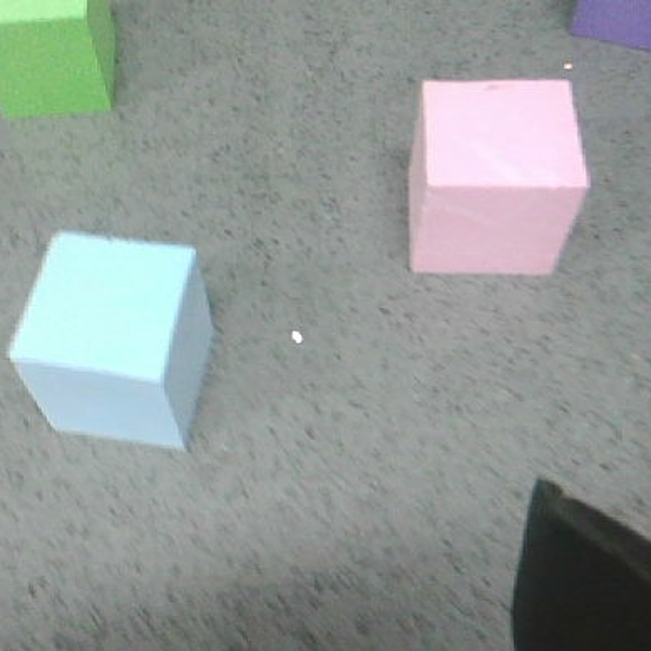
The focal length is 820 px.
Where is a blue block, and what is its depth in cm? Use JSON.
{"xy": [112, 338], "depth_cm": 30.5}
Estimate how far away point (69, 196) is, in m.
0.42
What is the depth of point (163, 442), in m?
0.34
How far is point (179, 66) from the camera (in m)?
0.46
